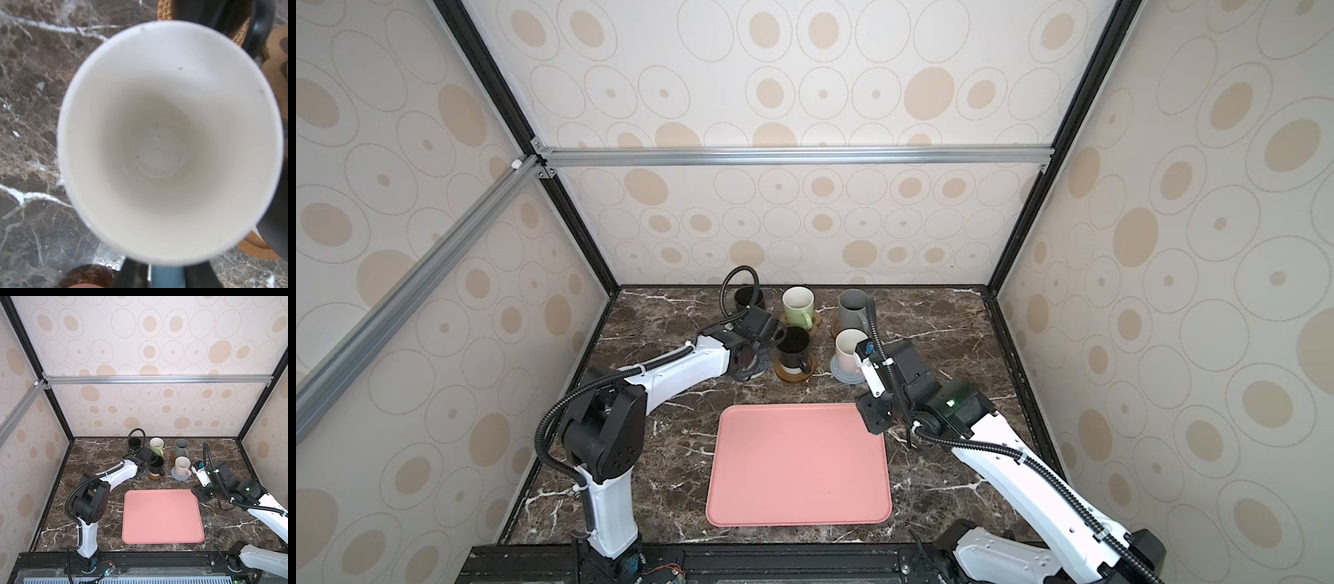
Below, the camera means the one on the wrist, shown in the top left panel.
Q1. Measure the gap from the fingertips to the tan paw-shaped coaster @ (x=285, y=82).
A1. 7.8 in

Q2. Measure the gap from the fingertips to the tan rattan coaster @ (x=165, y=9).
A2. 8.0 in

